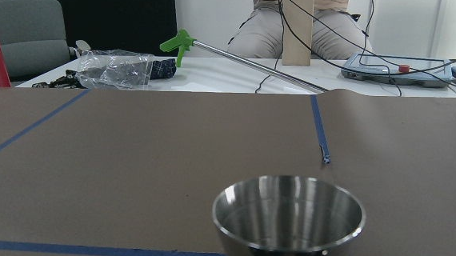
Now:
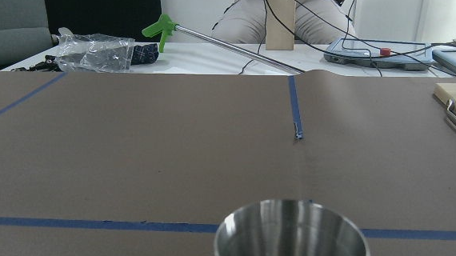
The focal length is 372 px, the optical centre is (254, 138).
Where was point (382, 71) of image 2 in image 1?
[401, 88]
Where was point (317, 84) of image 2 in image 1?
[340, 104]
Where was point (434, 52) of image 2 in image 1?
[453, 69]
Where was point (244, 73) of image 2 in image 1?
[262, 89]
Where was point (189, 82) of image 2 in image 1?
[211, 100]
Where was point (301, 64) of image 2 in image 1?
[318, 80]
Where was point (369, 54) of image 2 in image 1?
[387, 70]
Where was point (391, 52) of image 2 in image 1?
[410, 69]
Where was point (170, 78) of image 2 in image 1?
[191, 97]
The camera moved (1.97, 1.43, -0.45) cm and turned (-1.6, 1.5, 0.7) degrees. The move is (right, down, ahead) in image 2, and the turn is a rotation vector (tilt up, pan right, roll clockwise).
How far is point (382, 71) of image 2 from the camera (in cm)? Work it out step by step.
Same point in image 1: (401, 88)
Lens distortion: small
With the camera's turn undone = (401, 88) rotated by (1.6, -1.5, -0.7) degrees = (390, 76)
Parallax in x = 390 - 382 = 8 px, too small to triangulate
Depth ~ 102.4 cm
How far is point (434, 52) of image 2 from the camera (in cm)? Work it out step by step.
Same point in image 1: (453, 69)
Lens distortion: small
With the camera's turn undone = (453, 69) rotated by (1.6, -1.5, -0.7) degrees = (441, 57)
Parallax in x = 441 - 434 = 7 px, too small to triangulate
Depth ~ 110.2 cm
